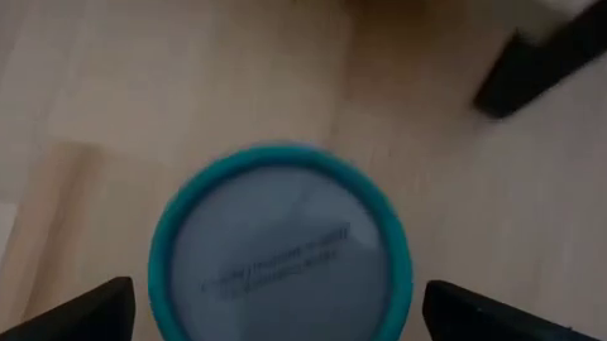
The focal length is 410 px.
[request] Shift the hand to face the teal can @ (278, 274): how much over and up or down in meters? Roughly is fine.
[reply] Left 0.00 meters; up 0.01 meters.
